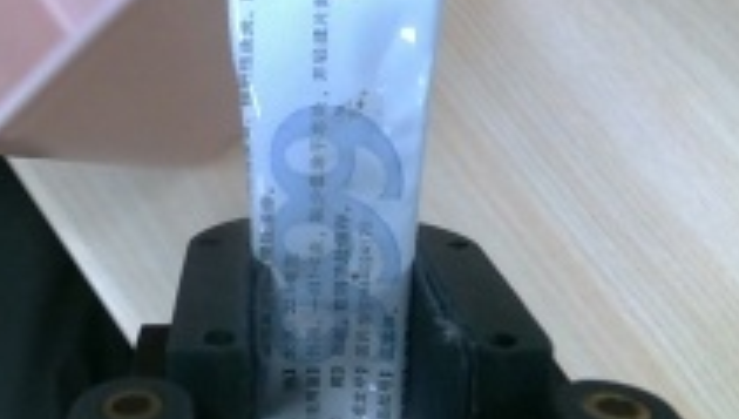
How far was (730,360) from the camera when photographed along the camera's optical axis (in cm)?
23.4

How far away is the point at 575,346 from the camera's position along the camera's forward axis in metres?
0.240

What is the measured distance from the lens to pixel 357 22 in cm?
8.3

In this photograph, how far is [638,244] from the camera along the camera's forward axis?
238 mm

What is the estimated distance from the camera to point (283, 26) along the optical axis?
83 mm

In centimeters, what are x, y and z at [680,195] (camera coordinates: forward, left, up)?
(23.7, -8.9, 0.4)

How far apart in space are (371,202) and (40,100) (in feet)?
0.262

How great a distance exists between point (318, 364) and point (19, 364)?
282mm

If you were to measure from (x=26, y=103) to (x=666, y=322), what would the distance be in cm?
18.8

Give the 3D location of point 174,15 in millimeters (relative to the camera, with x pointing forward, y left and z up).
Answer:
(144, 37, 37)

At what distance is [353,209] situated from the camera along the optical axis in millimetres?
87

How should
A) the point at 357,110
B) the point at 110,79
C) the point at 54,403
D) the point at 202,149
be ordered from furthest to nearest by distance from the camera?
1. the point at 54,403
2. the point at 202,149
3. the point at 110,79
4. the point at 357,110

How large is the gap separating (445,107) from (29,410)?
0.224 metres

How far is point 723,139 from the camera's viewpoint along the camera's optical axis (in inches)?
9.25

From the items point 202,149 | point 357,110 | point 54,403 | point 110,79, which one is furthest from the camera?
point 54,403

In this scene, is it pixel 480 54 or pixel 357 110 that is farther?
pixel 480 54

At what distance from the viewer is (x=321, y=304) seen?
3.50 inches

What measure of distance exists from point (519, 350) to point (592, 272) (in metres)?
0.173

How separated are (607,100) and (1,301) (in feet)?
0.867

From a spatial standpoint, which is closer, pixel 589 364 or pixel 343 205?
pixel 343 205

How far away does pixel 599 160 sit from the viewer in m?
0.241

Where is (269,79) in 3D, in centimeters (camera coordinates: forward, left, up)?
(8.4, 1.1, 1.4)

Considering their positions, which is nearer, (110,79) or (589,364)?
(110,79)
